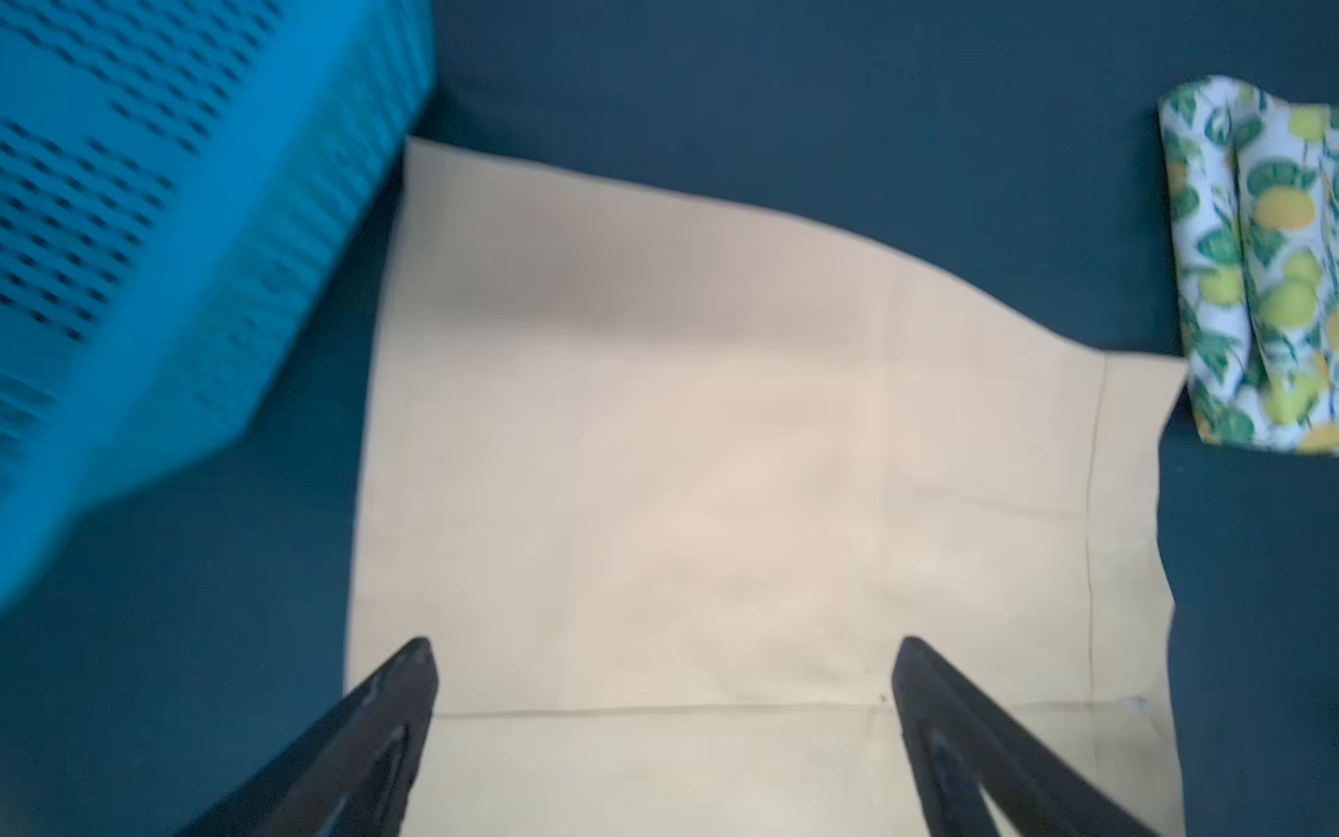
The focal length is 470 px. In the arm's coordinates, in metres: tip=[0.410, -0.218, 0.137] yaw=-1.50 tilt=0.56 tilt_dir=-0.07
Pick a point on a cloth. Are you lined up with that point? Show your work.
Cloth: pixel (727, 455)
Going straight down, the gripper lands at: (634, 548)
Gap right in the picture ≈ 0.045 m
Gap up in the picture ≈ 0.040 m
Picture right, in the arm's axes = (cos(yaw), sin(yaw)) = (cos(-1.50), sin(-1.50)) = (0.071, -0.997)
Picture up, in the arm's axes = (-sin(yaw), cos(yaw)) = (0.997, 0.071)
Move = gap right × picture right + gap up × picture up = 0.045 × (0.071, -0.997) + 0.040 × (0.997, 0.071) = (0.043, -0.042) m
Goal = tip + move = (0.410, -0.218) + (0.043, -0.042) = (0.453, -0.260) m
Distance to move = √(0.043² + (-0.042)²) = 0.060 m
Lined up (within 0.02 m)? 0.060 ≥ 0.02, so no
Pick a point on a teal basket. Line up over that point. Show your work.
Teal basket: pixel (286, 120)
Going straight down, the gripper lands at: (634, 548)
Gap right in the picture ≈ -0.094 m
Gap up in the picture ≈ 0.121 m
Picture right, in the arm's axes = (cos(yaw), sin(yaw)) = (cos(-1.50), sin(-1.50)) = (0.071, -0.997)
Picture up, in the arm's axes = (-sin(yaw), cos(yaw)) = (0.997, 0.071)
Move = gap right × picture right + gap up × picture up = -0.094 × (0.071, -0.997) + 0.121 × (0.997, 0.071) = (0.114, 0.102) m
Goal = tip + move = (0.410, -0.218) + (0.114, 0.102) = (0.524, -0.116) m
Distance to move = √(0.114² + 0.102²) = 0.153 m
Lined up before moving (within 0.02 m)? 0.153 ≥ 0.02, so no
